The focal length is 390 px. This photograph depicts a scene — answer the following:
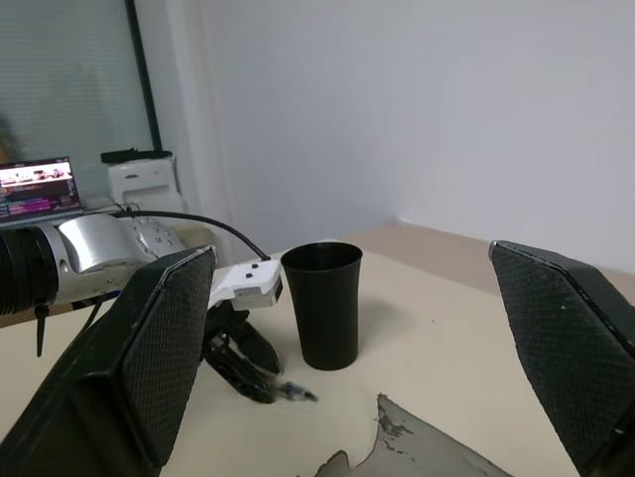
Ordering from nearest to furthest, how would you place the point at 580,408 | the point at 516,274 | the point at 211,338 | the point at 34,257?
1. the point at 580,408
2. the point at 516,274
3. the point at 34,257
4. the point at 211,338

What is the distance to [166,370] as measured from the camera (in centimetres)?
7.0

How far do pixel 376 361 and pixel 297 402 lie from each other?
95mm

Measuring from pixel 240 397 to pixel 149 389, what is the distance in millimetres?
330

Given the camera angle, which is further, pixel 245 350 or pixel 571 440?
pixel 245 350

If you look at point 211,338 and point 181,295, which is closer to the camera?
point 181,295

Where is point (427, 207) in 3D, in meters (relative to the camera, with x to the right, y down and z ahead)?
(0.232, -0.061, 0.796)

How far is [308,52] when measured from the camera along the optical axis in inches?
36.95

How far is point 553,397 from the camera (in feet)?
0.247

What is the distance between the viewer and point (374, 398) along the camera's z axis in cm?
34.5

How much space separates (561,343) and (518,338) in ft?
0.054

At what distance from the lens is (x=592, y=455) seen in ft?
0.215

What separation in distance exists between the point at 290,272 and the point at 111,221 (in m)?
0.159

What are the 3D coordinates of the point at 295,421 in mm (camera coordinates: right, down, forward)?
(-15, 155, 328)

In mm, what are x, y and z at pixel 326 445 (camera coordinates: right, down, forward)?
(11, 161, 300)

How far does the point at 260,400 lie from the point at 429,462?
157 millimetres

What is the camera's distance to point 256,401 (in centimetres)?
35.6

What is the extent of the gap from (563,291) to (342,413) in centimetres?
29.6

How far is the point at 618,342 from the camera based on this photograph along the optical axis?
6.0cm

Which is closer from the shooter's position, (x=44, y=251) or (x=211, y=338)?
(x=44, y=251)

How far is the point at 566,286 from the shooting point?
71mm

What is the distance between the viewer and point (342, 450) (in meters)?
0.288

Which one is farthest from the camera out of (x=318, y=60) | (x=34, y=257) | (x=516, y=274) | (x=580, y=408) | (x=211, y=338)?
(x=318, y=60)
